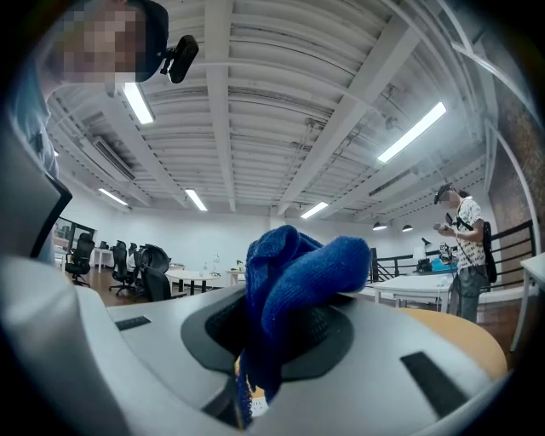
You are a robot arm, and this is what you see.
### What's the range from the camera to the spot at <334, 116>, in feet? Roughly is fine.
4 feet.

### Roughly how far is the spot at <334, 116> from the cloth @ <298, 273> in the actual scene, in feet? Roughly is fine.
7 feet.

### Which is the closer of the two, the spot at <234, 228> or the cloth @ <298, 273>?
The cloth @ <298, 273>.

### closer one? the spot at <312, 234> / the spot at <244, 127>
The spot at <244, 127>.

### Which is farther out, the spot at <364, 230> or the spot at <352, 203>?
The spot at <364, 230>.

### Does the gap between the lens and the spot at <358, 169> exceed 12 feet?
No.

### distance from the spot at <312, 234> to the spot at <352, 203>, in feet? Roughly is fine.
5 feet.

